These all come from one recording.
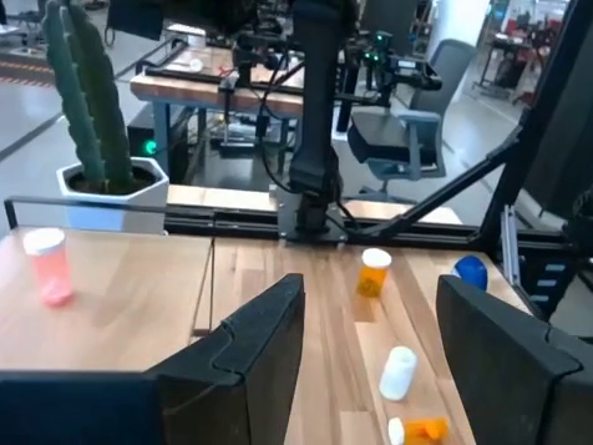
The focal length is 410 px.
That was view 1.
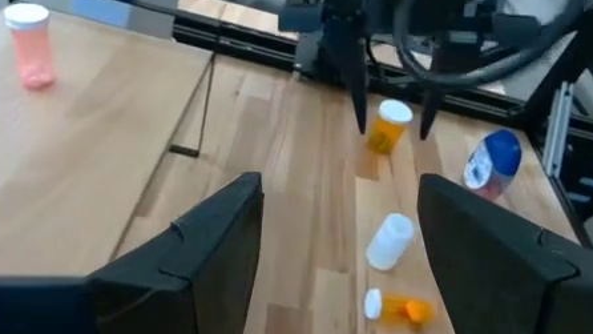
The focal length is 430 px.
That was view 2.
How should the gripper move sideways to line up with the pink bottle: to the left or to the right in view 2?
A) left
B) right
A
